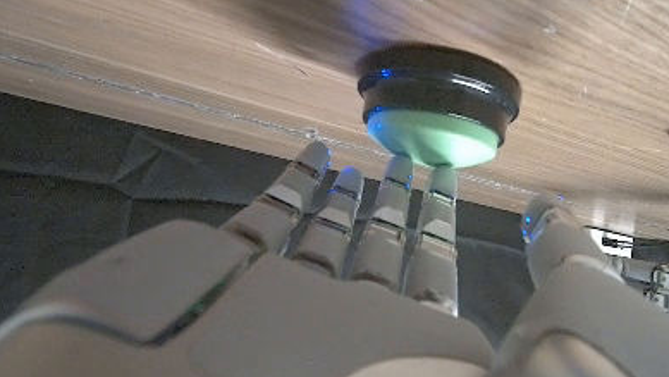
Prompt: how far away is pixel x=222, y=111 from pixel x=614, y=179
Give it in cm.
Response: 38.7

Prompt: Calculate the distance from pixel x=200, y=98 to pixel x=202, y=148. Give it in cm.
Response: 30.5

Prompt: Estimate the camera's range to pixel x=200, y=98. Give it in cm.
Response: 37.2

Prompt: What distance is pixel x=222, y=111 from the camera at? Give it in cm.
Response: 40.4

